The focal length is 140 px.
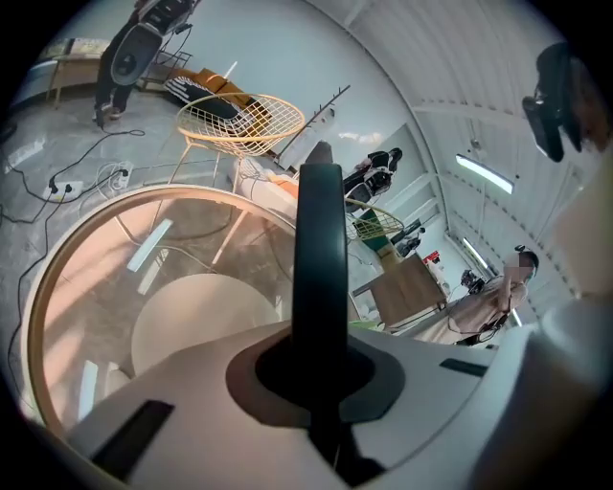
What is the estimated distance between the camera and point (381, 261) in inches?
141.53

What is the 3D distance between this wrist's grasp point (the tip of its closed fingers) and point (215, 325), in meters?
0.40

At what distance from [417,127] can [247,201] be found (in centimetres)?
391.4

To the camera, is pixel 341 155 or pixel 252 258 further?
pixel 341 155

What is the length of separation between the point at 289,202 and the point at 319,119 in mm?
2110

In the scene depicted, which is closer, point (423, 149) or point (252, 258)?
point (252, 258)

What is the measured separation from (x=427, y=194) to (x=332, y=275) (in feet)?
15.87

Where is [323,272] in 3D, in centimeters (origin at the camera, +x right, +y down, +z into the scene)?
(0.7, 1.5, 7.4)

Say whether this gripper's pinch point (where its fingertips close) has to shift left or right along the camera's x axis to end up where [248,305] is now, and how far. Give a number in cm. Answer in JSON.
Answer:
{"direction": "left", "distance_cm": 20.8}

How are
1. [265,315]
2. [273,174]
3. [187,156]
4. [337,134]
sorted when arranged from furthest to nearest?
[337,134] > [273,174] > [187,156] > [265,315]

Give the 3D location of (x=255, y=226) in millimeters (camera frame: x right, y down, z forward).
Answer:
(-155, -52, 394)

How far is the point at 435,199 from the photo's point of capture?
3.33m

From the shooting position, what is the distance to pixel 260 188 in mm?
852

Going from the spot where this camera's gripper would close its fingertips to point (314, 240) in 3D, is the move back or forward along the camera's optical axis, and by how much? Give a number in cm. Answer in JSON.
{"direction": "back", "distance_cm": 3.4}

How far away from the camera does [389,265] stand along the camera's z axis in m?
3.37

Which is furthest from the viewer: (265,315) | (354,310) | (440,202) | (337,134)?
(440,202)

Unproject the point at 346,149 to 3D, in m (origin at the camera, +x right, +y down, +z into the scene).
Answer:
(0.719, -1.872, 2.492)

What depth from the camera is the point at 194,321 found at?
31.0cm

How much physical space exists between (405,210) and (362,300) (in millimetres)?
3345

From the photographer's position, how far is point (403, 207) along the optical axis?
3.52 m

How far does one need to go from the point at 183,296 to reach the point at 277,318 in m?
0.31

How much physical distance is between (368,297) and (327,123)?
2843 millimetres

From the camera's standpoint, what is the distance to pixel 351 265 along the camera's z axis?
6.358ft

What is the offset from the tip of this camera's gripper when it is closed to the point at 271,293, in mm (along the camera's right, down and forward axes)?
(-140, 116, 366)

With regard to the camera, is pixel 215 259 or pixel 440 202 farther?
pixel 440 202

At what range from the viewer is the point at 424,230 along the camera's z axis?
3656mm

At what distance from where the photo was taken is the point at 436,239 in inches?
163.09
